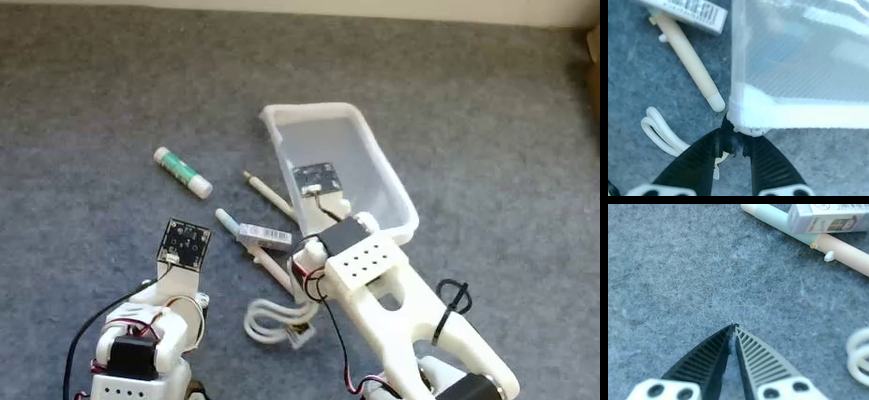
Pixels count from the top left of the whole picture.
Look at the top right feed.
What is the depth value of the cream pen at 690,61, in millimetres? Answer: 132
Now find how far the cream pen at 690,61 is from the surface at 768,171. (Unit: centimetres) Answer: 9.0
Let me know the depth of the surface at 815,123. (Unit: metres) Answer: 0.145
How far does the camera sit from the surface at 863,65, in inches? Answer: 5.3
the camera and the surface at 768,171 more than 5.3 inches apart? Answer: no
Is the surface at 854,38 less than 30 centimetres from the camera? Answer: yes
